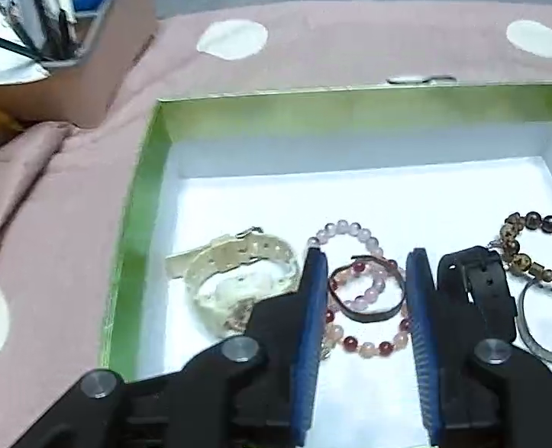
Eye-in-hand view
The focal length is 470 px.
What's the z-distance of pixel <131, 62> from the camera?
About 16.4 in
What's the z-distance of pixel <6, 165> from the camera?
About 12.7 in
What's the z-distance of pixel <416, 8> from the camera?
About 17.6 in
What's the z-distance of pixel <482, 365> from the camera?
About 2.9 in
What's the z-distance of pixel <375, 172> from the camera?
About 12.5 in
